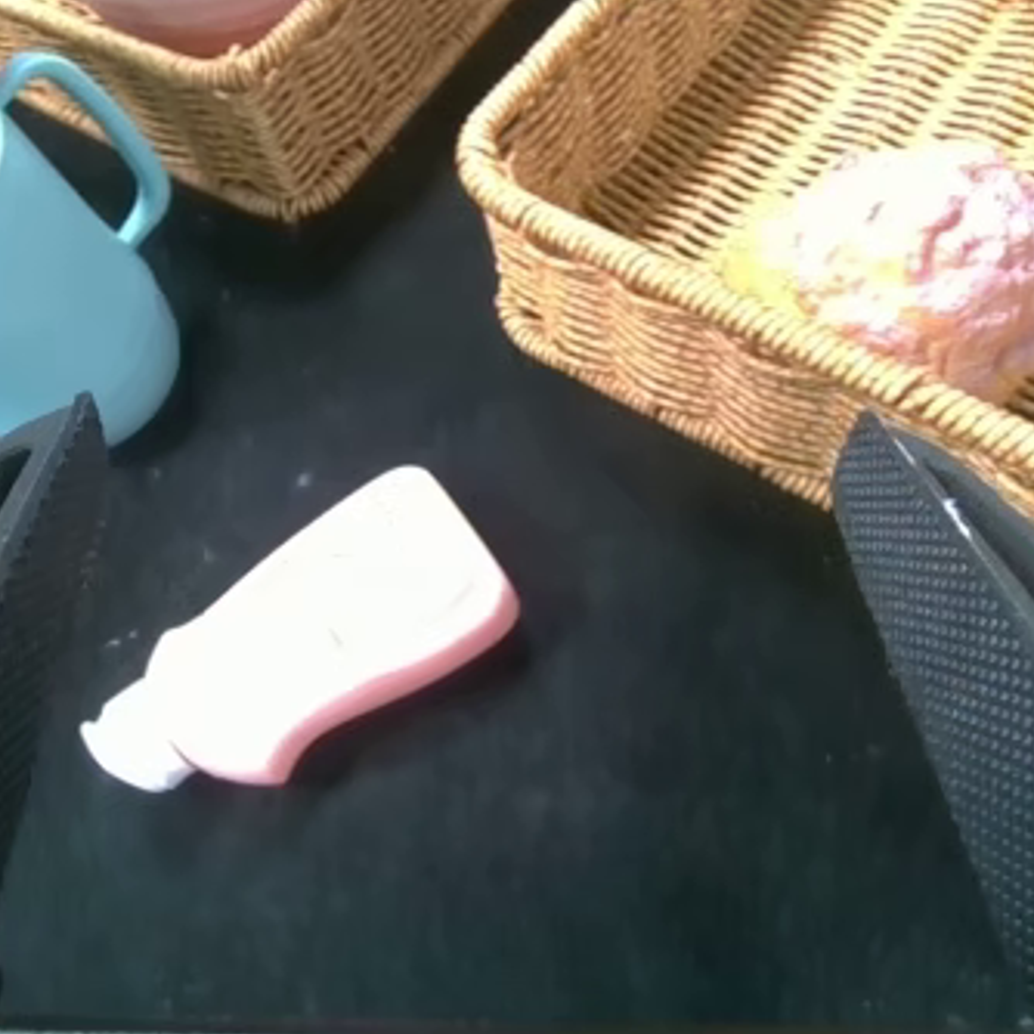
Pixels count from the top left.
I'm wondering whether the pink squeeze bottle is less wide than 4.2 inches. Return a boolean.
true
If you measured the pink squeeze bottle with a tape, what would you get along its longest side?
4.5 inches
Let me know the depth of the pink squeeze bottle.
10.0 inches
